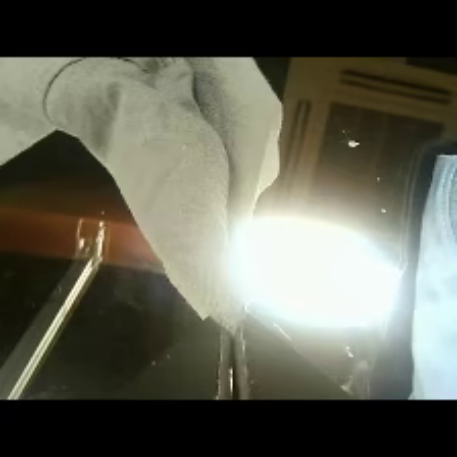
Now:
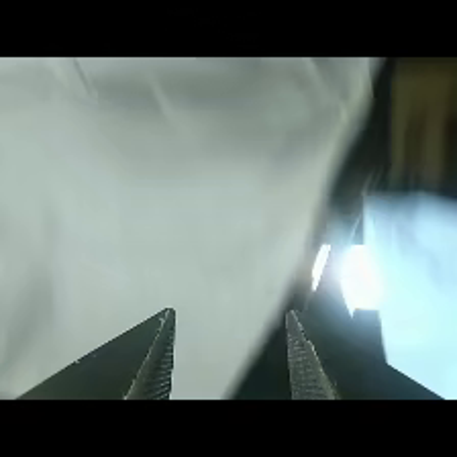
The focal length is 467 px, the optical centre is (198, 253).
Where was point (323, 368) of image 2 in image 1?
on the gripper
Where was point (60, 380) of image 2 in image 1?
on the gripper
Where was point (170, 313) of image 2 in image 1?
on the gripper
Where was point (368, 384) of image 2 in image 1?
on the gripper
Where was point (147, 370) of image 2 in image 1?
on the gripper
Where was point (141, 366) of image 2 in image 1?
on the gripper
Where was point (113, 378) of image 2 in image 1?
on the gripper
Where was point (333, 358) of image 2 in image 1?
on the gripper
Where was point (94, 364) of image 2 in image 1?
on the gripper
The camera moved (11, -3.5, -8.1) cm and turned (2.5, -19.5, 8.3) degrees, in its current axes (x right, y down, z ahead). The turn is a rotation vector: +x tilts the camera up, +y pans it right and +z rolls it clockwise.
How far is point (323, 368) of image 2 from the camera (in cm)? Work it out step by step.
Same point in image 1: it moves with the camera, so can't triangulate
Estimated depth ≈ 12.9 cm
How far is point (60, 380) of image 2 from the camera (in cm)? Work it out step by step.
Same point in image 1: it moves with the camera, so can't triangulate
Estimated depth ≈ 10.6 cm
